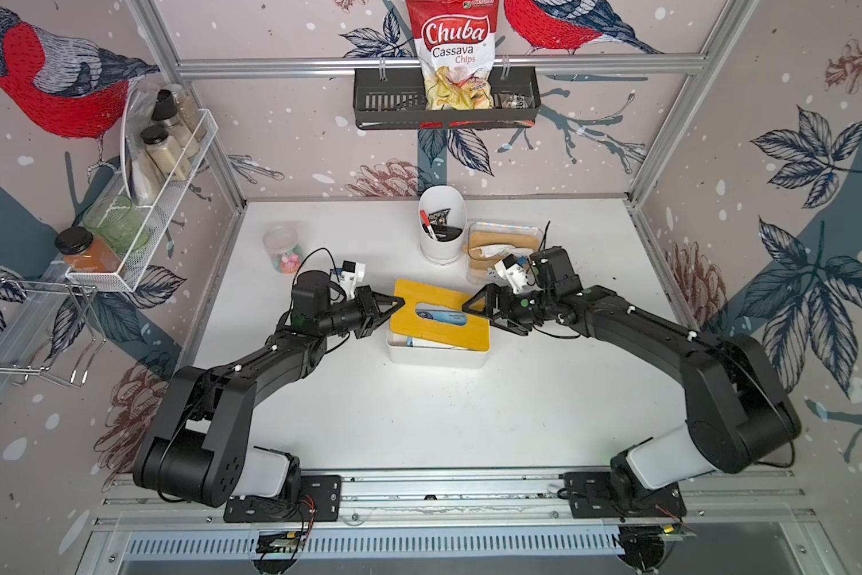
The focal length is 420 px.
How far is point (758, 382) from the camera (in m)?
0.457
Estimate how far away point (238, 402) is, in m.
0.453
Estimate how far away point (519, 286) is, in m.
0.827
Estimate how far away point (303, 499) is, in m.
0.741
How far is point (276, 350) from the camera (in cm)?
60.2
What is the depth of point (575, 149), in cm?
118.6
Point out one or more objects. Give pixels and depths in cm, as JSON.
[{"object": "white pen holder cup", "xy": [442, 209], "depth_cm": 105.3}]
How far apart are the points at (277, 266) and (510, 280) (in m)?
0.593
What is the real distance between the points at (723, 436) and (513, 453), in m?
0.452
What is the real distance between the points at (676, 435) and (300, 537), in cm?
61.4
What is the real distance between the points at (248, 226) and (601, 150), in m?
1.030
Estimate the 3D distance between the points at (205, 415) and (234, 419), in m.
0.070
